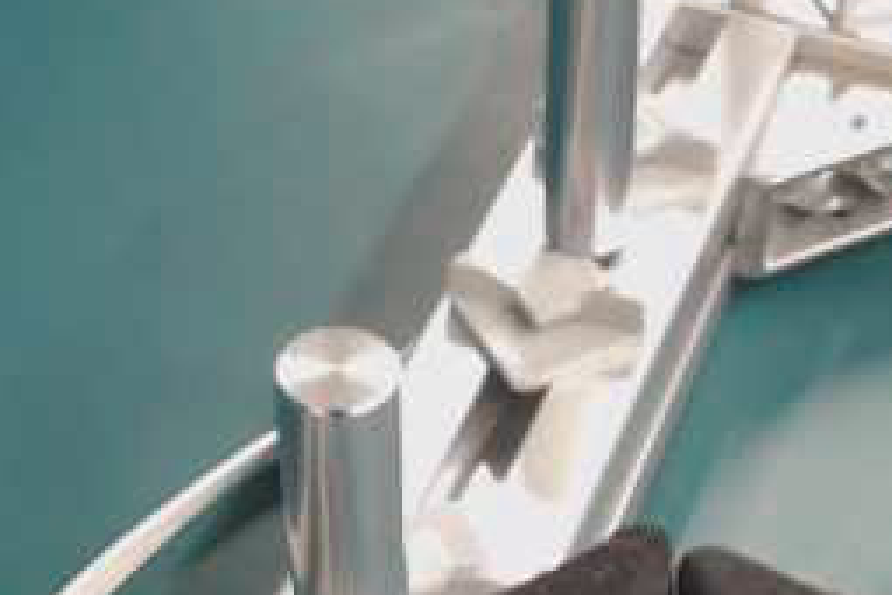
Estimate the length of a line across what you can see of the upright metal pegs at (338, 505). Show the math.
Physical size ~ 1.1 cm
Edge pixels: (282, 506), (405, 504)
Apparent size = sqrt((405 - 282)**2 + (506 - 504)**2) = 123 px
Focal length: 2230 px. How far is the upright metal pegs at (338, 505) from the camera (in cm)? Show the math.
Depth = focal length * physical size / apparent size = 2230 * 1.1 / 123 = 19.9 cm
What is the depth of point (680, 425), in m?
0.316
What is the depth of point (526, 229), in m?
0.289
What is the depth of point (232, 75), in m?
0.363
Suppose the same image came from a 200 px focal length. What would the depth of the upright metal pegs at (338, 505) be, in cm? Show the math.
Depth = focal length * physical size / apparent size = 200 * 1.1 / 123 = 1.8 cm
